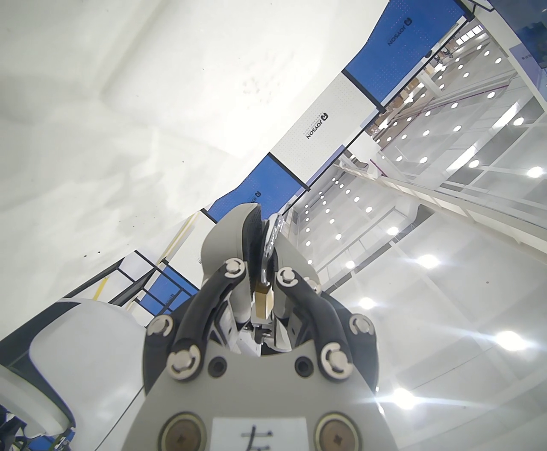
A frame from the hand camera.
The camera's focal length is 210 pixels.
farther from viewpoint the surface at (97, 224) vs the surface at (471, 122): The surface at (471, 122)
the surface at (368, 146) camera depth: 33.4 feet
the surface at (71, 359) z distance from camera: 1.1 feet
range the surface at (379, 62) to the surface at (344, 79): 1.5 feet
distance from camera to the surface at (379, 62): 7.8 feet
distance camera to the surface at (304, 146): 9.6 feet
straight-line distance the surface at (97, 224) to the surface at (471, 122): 41.5 feet
